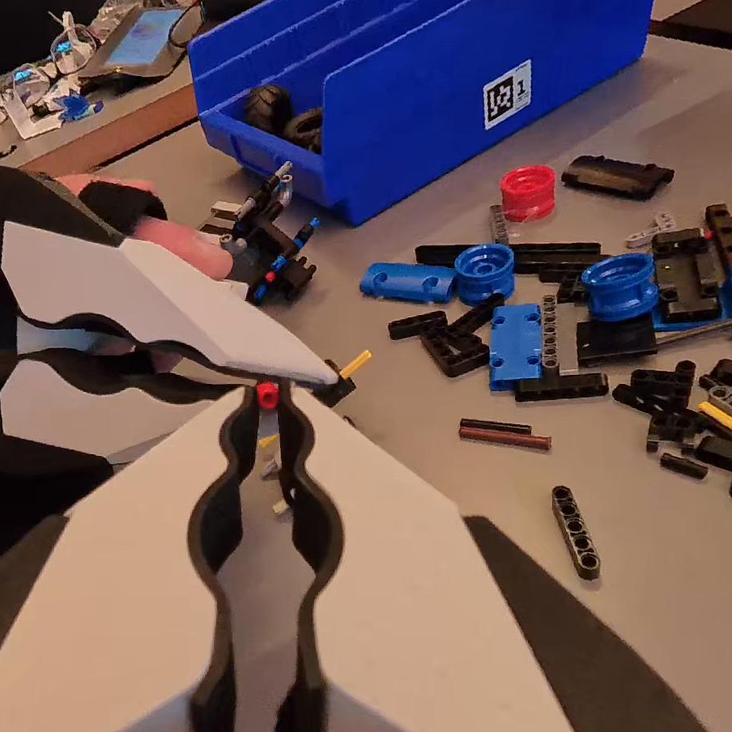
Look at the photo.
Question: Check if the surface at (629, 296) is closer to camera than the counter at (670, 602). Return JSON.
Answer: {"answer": false}

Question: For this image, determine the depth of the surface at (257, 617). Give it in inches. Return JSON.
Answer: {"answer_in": 10.1}

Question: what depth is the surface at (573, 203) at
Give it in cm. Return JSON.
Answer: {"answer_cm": 43.7}

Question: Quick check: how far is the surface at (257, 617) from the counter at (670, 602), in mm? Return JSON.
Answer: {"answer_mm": 153}

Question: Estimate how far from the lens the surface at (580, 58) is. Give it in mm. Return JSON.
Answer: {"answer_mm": 521}

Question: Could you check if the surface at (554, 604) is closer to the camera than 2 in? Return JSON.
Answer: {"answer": false}

